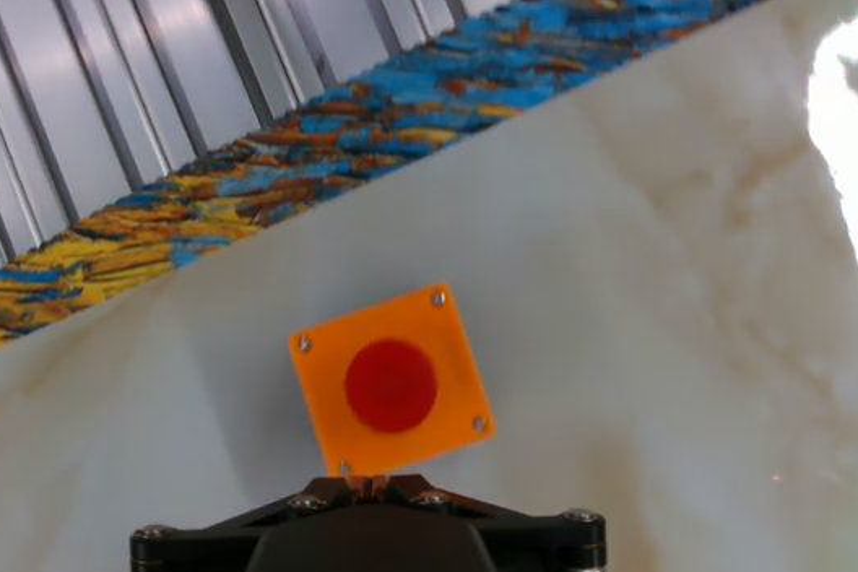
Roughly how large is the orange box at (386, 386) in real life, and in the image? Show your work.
Physical size ≈ 7.8 cm
Endpoints: (310, 412), (472, 358)
Size in pixels = √((472 - 310)² + (412 - 358)²) = 171 px
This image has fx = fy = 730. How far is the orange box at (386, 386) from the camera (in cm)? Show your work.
Distance = focal length × physical size / size in pixels = 730 × 7.8 / 171 = 33.3 cm
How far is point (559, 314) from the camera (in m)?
0.396
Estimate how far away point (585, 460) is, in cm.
39.2
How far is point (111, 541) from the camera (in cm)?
39.8
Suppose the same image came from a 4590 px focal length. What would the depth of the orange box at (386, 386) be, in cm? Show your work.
Distance = focal length × physical size / size in pixels = 4590 × 7.8 / 171 = 209.4 cm
